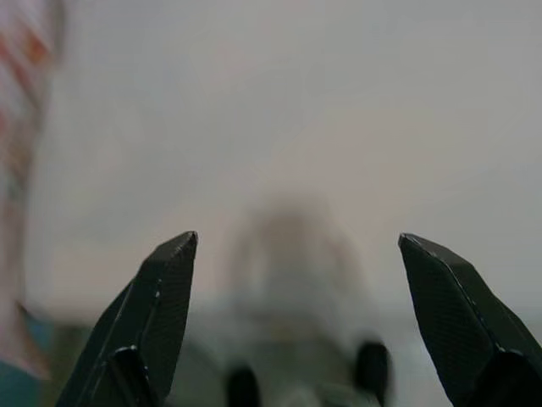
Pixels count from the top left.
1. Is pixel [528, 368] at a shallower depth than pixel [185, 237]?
Yes
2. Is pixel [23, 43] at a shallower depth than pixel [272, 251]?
No
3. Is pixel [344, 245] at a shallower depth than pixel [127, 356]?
No
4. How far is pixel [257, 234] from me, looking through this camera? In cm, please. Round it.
Roughly 28cm.
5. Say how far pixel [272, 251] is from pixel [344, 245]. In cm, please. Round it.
About 6cm, straight-line.
